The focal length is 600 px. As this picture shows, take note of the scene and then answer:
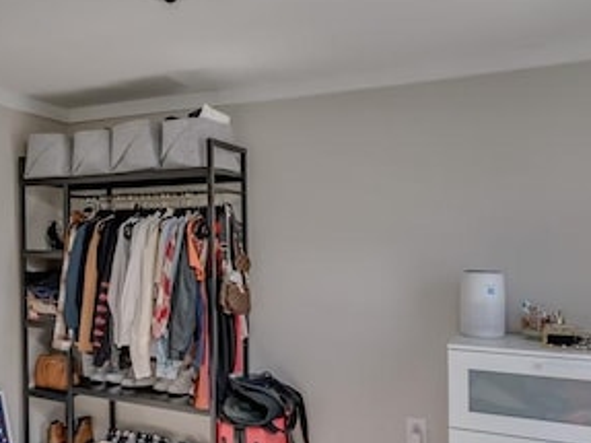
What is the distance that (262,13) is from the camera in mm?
2381

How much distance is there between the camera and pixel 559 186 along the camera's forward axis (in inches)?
118

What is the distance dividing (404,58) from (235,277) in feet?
4.25

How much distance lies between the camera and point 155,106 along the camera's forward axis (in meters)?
3.53

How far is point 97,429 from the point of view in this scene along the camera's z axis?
3.48 meters

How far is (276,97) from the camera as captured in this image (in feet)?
11.0

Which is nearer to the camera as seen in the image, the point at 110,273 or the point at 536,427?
the point at 536,427

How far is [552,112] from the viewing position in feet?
9.92

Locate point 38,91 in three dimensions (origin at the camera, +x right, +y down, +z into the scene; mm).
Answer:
(-1473, -752, 3249)

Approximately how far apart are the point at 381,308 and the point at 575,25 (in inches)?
56.2

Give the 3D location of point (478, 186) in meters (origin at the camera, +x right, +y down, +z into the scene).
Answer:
(0.80, -0.15, 3.09)

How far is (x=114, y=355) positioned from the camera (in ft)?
10.1

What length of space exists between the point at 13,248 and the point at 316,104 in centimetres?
189

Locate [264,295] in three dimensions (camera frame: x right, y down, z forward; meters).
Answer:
(-0.19, 0.41, 3.35)

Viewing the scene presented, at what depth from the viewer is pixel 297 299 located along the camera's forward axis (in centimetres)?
329

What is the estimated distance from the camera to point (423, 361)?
3094mm

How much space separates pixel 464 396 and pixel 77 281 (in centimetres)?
195

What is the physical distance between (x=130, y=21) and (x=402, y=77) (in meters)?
1.42

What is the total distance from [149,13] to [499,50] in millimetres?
1611

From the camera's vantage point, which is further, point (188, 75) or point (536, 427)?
point (188, 75)

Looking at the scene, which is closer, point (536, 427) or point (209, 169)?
point (536, 427)
